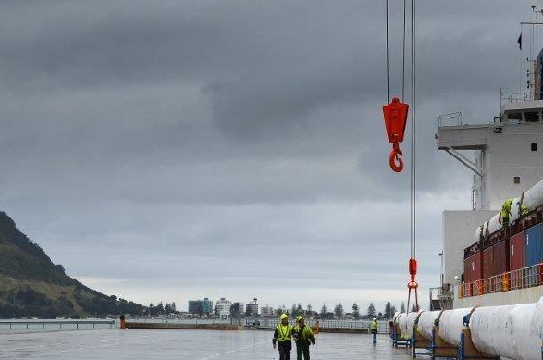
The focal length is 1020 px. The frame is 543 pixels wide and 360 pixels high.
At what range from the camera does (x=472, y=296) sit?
73.1 meters

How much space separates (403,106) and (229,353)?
17.1 meters

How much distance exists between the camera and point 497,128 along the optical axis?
79810 millimetres

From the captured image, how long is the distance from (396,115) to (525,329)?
2233cm

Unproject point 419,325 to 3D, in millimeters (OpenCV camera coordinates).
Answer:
(7581, 7437, 52341)

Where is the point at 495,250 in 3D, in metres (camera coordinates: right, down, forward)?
(14.57, 4.58, 66.48)

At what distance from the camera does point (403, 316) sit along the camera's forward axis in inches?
2658

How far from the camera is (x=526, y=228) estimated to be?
5401 cm

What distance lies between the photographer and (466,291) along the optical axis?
77.7 meters

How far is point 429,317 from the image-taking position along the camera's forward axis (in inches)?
1939

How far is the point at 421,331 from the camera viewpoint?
52.0m

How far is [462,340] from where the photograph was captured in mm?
32471

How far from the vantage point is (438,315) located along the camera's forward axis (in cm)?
4525

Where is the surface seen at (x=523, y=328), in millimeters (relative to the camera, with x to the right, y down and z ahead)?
(5832, 3430, 23672)
